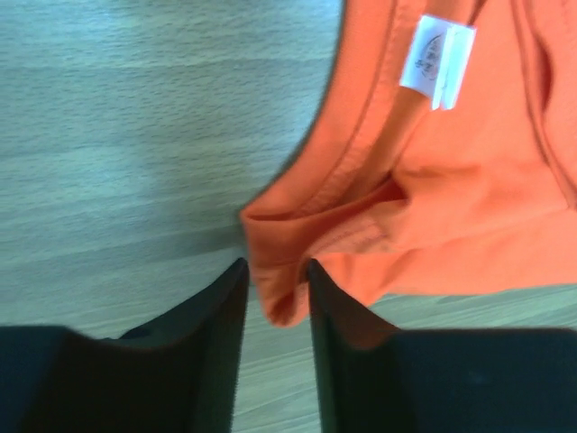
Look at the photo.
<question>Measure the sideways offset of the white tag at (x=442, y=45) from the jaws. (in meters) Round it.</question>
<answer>Roughly 0.06 m to the right for the white tag at (x=442, y=45).</answer>
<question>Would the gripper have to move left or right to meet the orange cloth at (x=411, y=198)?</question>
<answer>Confirmed: right.</answer>
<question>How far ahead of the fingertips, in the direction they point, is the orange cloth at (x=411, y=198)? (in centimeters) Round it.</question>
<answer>I'd say 2 cm.</answer>
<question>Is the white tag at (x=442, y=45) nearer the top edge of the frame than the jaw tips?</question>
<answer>Yes.</answer>
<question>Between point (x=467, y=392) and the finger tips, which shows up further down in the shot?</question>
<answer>Point (x=467, y=392) is further down in the shot.</answer>
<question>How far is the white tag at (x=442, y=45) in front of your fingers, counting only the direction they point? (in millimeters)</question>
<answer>Something like 44 mm.</answer>
